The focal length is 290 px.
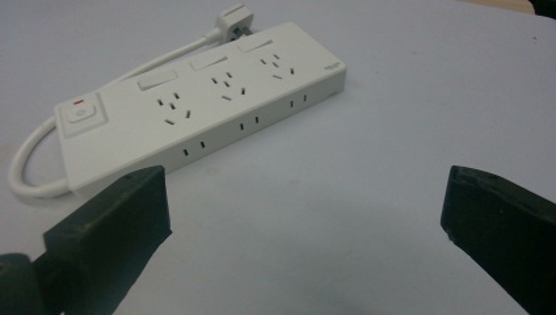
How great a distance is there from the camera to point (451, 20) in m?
0.312

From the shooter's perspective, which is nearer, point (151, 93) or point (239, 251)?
point (239, 251)

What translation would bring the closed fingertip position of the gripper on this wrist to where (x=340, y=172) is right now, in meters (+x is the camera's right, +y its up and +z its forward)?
(0.035, -0.004, 0.087)

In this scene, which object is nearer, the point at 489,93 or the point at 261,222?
the point at 261,222

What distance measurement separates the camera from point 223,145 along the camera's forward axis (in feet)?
0.698

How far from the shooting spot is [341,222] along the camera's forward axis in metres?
0.178

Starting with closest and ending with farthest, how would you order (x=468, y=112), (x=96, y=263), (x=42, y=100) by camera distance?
(x=96, y=263) → (x=468, y=112) → (x=42, y=100)

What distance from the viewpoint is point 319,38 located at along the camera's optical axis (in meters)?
0.297

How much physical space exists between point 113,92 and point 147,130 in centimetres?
5.4

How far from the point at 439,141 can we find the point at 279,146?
0.396 ft

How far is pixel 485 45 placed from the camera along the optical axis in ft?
0.929

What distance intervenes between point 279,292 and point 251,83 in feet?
0.481

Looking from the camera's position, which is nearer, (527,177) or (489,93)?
(527,177)

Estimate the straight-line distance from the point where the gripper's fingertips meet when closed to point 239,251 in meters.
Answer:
0.081

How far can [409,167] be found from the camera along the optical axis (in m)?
0.201

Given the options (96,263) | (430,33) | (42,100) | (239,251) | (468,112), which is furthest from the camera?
(430,33)

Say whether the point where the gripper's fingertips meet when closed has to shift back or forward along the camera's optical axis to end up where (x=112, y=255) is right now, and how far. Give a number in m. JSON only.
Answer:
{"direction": "back", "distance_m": 0.046}

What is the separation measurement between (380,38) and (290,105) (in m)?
0.147

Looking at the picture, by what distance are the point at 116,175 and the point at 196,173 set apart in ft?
0.163

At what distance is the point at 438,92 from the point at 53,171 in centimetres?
31.1

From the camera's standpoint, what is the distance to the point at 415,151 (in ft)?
0.685

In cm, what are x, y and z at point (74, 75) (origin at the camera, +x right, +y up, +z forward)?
(-19.5, 7.8, 27.1)

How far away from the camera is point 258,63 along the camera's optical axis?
0.233 m

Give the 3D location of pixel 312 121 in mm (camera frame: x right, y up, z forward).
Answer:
(28, 28, 228)

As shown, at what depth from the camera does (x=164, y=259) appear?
167mm

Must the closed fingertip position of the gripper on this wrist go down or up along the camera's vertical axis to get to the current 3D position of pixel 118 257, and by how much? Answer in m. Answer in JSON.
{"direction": "down", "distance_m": 0.018}

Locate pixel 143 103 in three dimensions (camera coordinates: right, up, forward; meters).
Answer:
(-0.099, 0.040, 0.209)
